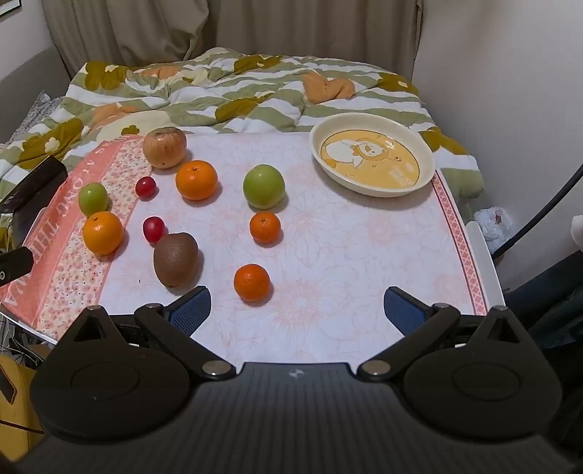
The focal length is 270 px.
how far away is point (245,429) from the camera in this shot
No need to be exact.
4cm.

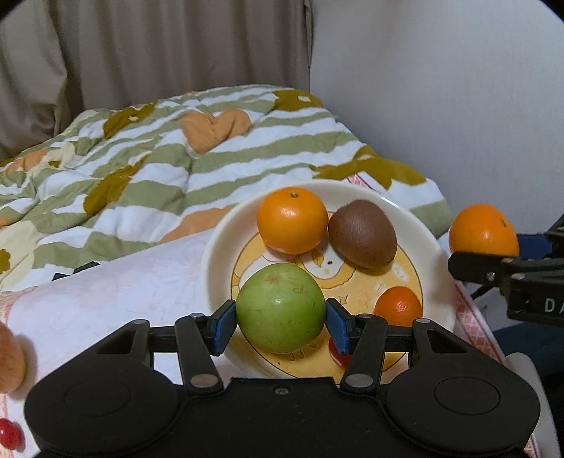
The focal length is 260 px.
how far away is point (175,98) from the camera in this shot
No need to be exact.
89cm.

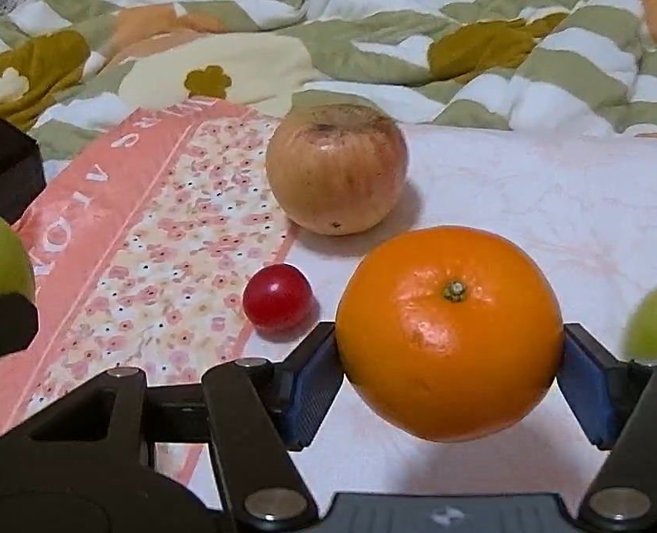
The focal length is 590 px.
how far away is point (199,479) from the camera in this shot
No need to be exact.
24cm.

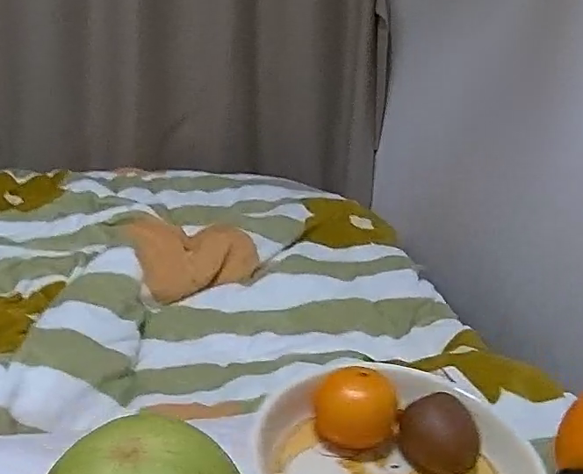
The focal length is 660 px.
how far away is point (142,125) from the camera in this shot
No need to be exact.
145cm.

